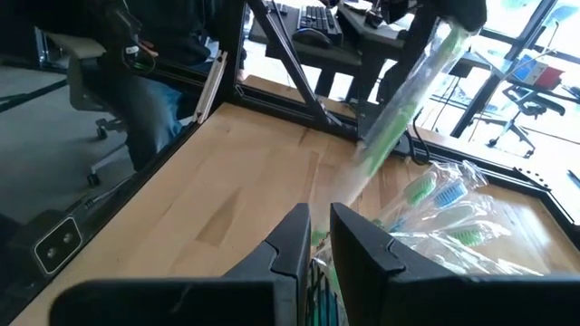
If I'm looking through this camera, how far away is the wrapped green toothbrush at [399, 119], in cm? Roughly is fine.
approximately 19 cm
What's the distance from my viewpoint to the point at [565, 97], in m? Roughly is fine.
approximately 1.93 m
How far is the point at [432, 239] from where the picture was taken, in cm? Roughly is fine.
approximately 24 cm
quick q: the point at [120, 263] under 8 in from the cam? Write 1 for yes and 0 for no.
0
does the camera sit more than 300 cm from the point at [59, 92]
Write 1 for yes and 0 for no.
0
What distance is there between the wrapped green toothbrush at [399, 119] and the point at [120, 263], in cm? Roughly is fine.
approximately 31 cm
